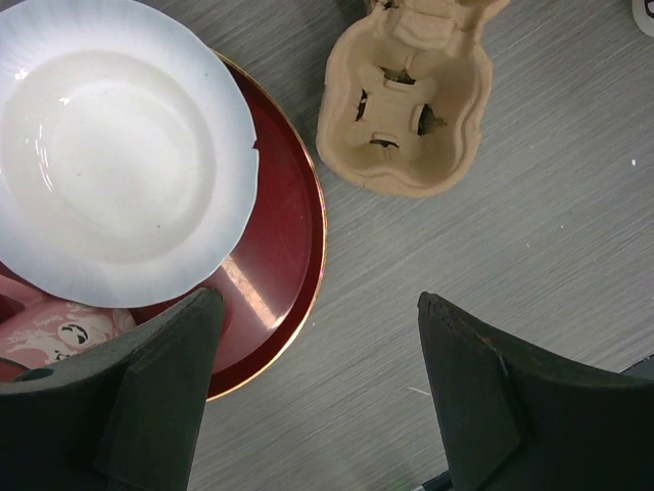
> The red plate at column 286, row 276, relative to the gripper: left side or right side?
left
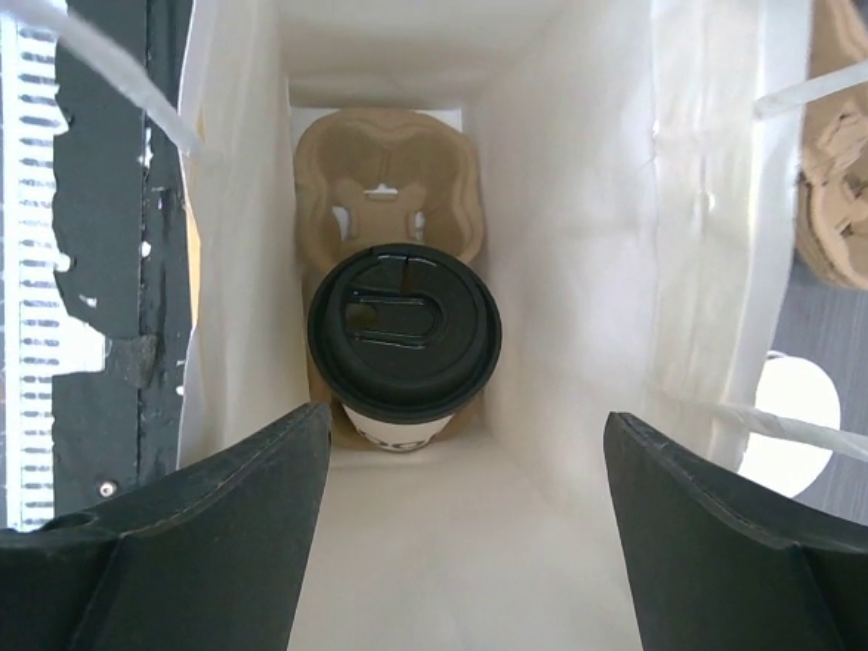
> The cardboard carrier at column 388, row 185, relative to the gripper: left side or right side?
left
